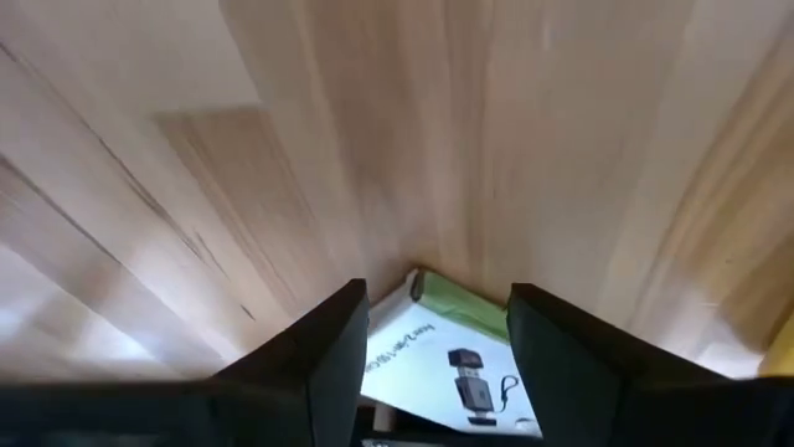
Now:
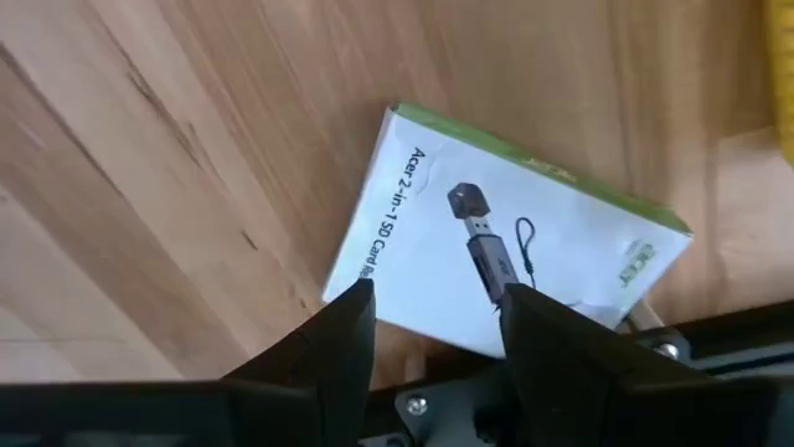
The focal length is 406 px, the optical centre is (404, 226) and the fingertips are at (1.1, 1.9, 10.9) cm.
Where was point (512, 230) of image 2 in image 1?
[498, 380]
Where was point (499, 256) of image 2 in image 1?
[481, 389]
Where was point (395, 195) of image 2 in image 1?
[398, 343]
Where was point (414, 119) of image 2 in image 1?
[432, 309]
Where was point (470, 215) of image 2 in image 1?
[465, 366]
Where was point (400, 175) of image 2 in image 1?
[407, 333]
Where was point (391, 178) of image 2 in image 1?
[399, 333]
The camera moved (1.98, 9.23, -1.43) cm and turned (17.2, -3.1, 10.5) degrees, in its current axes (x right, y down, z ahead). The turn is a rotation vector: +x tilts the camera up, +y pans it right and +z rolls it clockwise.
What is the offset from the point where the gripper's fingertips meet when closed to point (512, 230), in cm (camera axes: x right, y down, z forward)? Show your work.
In image 1: (498, 380)
Lens distortion: small
Corrected for the turn = (498, 380) rotated by (-17.2, 3.1, -10.5) degrees = (585, 519)
Disparity in y = 519 − 230 = 289 px
Pixels from centre = 519 − 226 = 293 px
Depth = (focal length × move down − pixels from centre × move ahead) ÷ disparity = (406 × 9.23 − 293 × (-1.43)) ÷ 289 = (3747.38 − (-418.99)) ÷ 289 = 4166.37 ÷ 289 = 14.4 cm
Right of the camera = (x − centre x) × depth ÷ focal length = (512 − 404) × 14.4 ÷ 406 = 3.8 cm
Down from the camera = (y − centre y) × depth ÷ focal length = (230 − 226) × 14.4 ÷ 406 = 0.1 cm
Offset = (right, down, depth) − fingertips = (3.8, 0.1, 14.4) − (1.1, 1.9, 10.9) = (2.7, -1.8, 3.5) cm
Between the fingers? no
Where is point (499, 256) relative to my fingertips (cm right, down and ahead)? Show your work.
In image 1: (481, 389)
Lens distortion: small
Corrected for the turn = (481, 389) rotated by (-17.2, 3.1, -10.5) degrees = (568, 535)
Disparity in y = 535 − 256 = 279 px
Pixels from centre = 535 − 226 = 309 px
Depth = (focal length × move down − pixels from centre × move ahead) ÷ disparity = (406 × 9.23 − 309 × (-1.43)) ÷ 279 = (3747.38 − (-441.87)) ÷ 279 = 4189.25 ÷ 279 = 15.0 cm
Right of the camera = (x − centre x) × depth ÷ focal length = (499 − 404) × 15.0 ÷ 406 = 3.5 cm
Down from the camera = (y − centre y) × depth ÷ focal length = (256 − 226) × 15.0 ÷ 406 = 1.1 cm
Offset = (right, down, depth) − fingertips = (3.5, 1.1, 15.0) − (1.1, 1.9, 10.9) = (2.4, -0.8, 4.1) cm
Between the fingers? no
